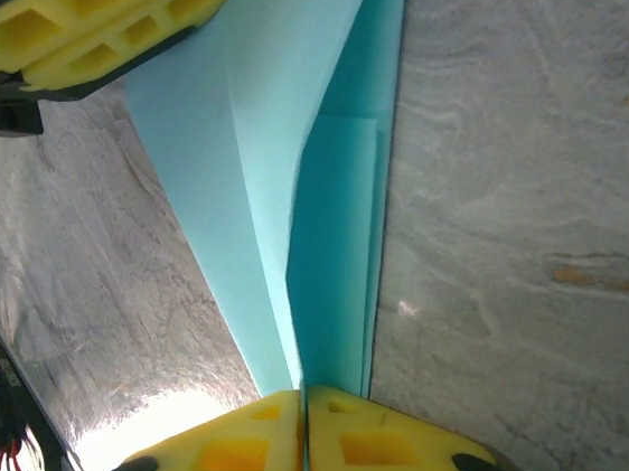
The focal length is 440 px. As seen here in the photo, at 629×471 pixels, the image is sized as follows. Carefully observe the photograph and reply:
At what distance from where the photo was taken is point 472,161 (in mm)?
65

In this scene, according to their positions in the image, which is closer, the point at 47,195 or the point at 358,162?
the point at 358,162

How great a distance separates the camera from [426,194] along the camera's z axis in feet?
0.23

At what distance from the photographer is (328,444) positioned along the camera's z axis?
6.7cm

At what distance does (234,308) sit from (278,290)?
0.066 ft

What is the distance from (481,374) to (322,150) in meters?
0.05

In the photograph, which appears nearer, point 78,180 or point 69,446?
point 78,180

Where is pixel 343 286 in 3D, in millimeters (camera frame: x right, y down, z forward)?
(5, 10, 84)

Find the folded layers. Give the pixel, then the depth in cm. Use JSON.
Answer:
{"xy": [266, 166], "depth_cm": 9.3}

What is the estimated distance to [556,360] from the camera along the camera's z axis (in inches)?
2.40

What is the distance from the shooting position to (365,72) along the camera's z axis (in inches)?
2.92

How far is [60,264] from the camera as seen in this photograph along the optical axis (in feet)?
0.69

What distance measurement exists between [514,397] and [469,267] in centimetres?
2.0

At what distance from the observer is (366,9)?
0.235ft

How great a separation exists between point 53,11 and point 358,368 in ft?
0.26

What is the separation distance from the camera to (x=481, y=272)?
0.07m

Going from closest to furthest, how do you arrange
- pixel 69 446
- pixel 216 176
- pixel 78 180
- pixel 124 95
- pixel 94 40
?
pixel 94 40 → pixel 216 176 → pixel 124 95 → pixel 78 180 → pixel 69 446

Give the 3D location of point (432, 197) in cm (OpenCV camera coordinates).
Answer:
(1.9, -0.6, 7.1)
